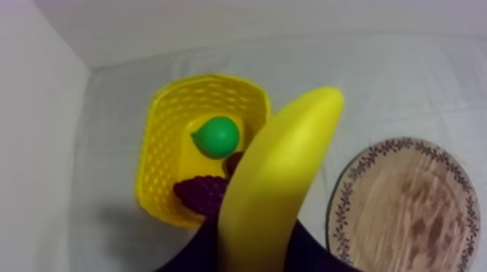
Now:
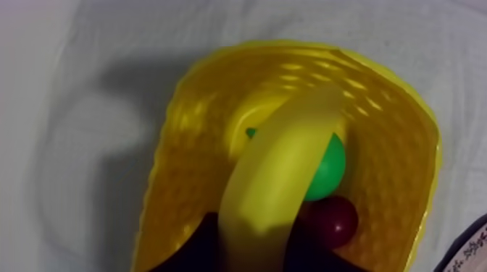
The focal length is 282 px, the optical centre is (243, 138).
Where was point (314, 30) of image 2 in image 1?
[232, 75]
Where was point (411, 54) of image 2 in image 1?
[290, 73]
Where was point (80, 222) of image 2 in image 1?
[104, 205]
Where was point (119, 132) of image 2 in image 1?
[130, 145]
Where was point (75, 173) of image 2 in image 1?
[102, 174]
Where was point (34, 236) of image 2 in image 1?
[68, 224]
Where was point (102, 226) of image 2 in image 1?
[120, 203]
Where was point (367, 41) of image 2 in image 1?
[262, 73]
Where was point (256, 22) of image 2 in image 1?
hidden
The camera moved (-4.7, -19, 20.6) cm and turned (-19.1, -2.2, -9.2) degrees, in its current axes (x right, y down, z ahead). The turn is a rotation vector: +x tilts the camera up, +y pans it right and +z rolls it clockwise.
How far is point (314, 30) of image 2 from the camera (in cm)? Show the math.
Match in image 1: (232, 75)
Lens distortion: too large to triangulate
Depth ≈ 29.6 cm
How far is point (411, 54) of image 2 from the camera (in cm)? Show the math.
Match in image 1: (290, 73)
Lens distortion: too large to triangulate
Depth ≈ 27.7 cm
